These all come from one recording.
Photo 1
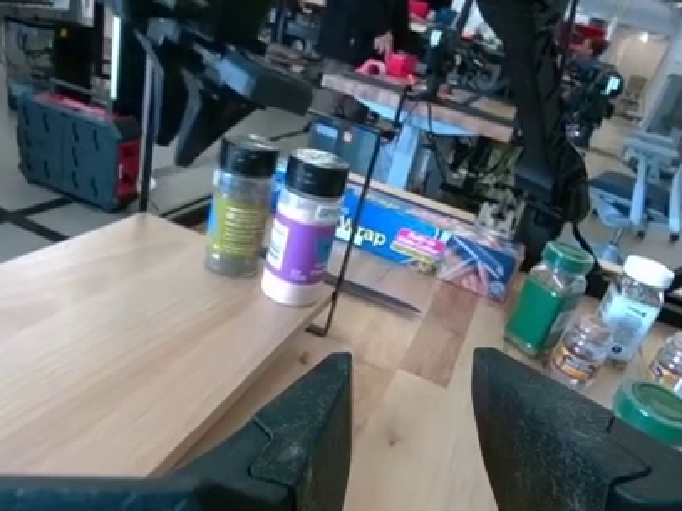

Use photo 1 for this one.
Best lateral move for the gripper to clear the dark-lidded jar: right.
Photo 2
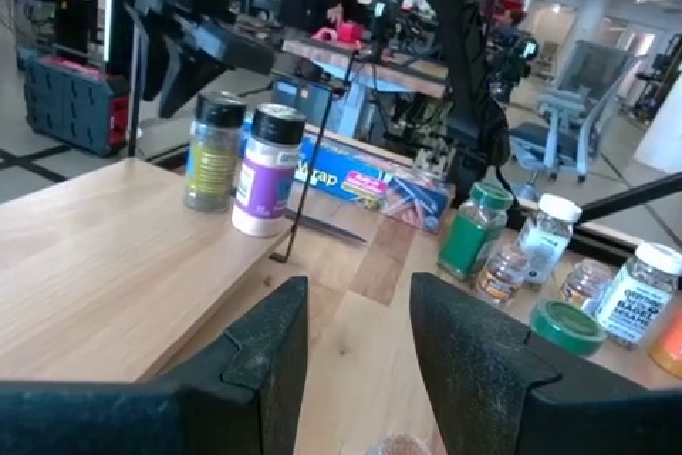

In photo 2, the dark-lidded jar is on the left.
